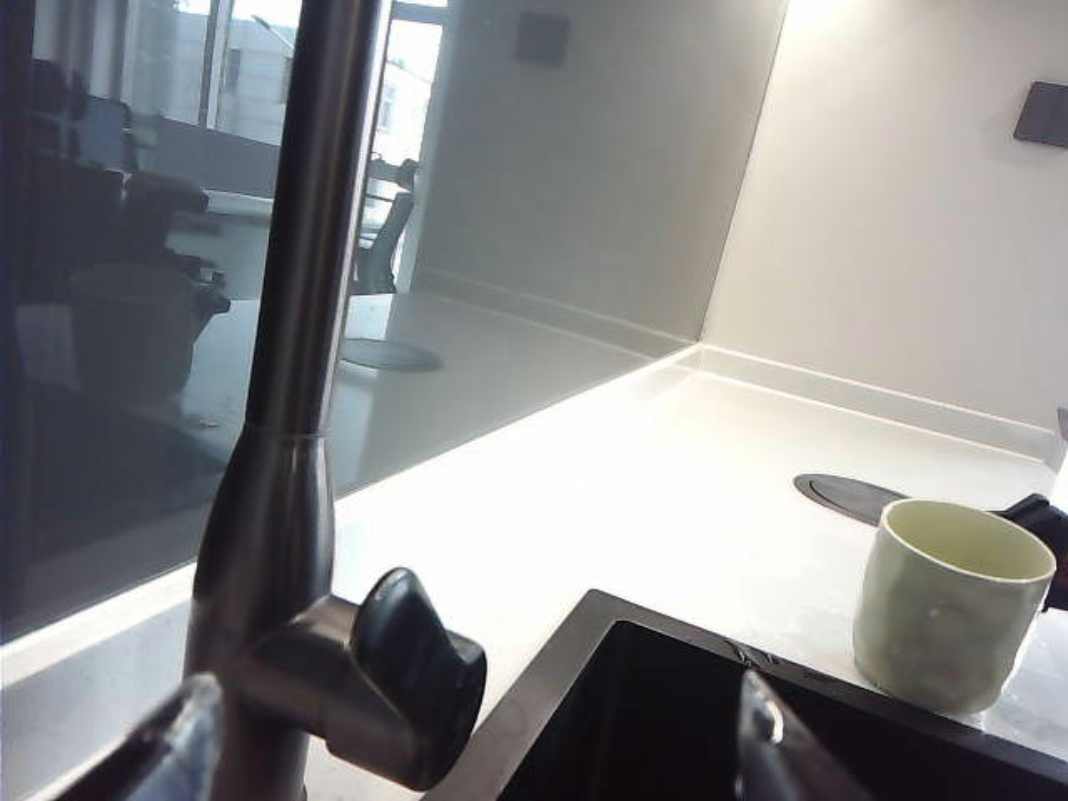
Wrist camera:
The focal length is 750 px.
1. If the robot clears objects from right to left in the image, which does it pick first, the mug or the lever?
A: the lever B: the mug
B
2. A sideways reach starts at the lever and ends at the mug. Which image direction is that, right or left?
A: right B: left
A
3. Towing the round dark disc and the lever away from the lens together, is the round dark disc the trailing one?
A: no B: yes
A
